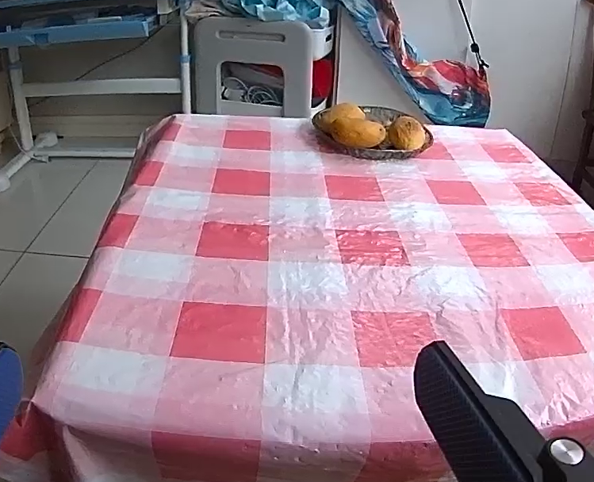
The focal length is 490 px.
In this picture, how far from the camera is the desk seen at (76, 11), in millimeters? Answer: It's 1055 mm away.
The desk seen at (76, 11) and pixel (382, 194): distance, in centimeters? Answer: The distance is about 101.2 cm.
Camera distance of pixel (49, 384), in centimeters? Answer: Pixel (49, 384) sits about 23.7 cm away.
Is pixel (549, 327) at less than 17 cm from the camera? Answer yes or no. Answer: No
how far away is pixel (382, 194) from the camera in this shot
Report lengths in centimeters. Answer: I'd estimate 47.8 cm.
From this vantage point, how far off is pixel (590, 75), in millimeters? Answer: I'd say 1361 mm.
